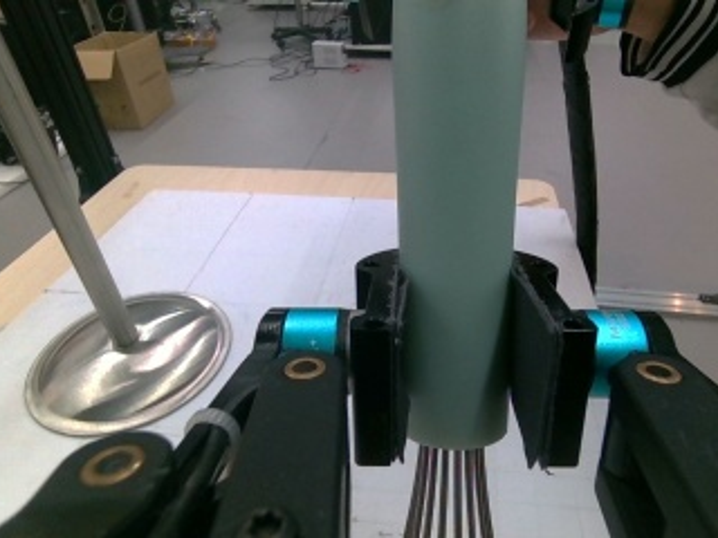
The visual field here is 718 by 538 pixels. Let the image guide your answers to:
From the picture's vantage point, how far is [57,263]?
52.9 centimetres

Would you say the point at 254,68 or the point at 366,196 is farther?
the point at 254,68

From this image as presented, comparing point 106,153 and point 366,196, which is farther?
point 106,153

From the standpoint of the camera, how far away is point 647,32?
11.70 inches

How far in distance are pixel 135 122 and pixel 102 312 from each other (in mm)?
2380

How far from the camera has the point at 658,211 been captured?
1710 mm

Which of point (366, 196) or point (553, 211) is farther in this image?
point (366, 196)

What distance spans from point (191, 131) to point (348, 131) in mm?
764

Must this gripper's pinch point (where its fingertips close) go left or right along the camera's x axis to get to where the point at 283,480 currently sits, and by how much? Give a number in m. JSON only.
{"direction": "left", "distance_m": 0.028}

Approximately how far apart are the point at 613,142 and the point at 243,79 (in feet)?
7.081

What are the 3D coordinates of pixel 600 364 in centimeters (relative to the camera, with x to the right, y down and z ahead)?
(3.6, 1.4, 7.0)

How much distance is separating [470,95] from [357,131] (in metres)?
2.361

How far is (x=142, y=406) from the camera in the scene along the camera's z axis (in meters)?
0.361

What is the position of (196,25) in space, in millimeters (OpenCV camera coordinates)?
(-1183, -1787, 3678)

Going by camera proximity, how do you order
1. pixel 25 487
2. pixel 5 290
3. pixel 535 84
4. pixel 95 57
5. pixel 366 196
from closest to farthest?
pixel 25 487
pixel 5 290
pixel 366 196
pixel 95 57
pixel 535 84

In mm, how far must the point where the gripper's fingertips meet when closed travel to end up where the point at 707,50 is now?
314

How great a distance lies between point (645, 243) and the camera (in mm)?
1565

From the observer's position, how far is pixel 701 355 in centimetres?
121.4

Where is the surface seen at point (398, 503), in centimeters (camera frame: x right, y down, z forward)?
(2.4, 14.3, 29.5)

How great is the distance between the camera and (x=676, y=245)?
60.67 inches

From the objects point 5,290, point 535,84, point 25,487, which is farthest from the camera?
point 535,84

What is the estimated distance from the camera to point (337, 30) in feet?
11.449

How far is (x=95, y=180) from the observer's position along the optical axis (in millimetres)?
1371

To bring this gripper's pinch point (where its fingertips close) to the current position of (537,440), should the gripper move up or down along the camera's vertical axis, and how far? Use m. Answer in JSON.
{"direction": "down", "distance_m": 0.019}

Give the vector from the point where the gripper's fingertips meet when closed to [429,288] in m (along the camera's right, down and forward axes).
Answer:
(-0.008, -0.004, -0.029)

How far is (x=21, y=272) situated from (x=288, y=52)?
3.320 metres

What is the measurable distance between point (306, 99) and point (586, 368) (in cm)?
284.6
